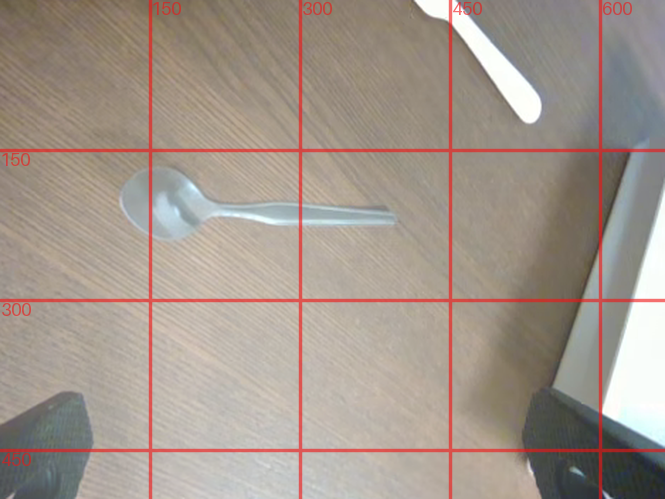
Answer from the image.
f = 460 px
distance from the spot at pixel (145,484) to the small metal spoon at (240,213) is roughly 11.4 cm
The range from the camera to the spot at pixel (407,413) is 24.9 cm.
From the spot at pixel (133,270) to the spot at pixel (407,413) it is 16.0 cm.
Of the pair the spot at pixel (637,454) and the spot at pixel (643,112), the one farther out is the spot at pixel (643,112).
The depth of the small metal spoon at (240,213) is 19.8 cm.
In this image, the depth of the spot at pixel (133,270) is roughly 17.3 cm.
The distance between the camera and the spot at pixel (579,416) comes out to 8.0 cm.
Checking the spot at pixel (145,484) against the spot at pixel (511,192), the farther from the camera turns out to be the spot at pixel (511,192).
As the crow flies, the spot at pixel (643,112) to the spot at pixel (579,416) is 42.9 cm.
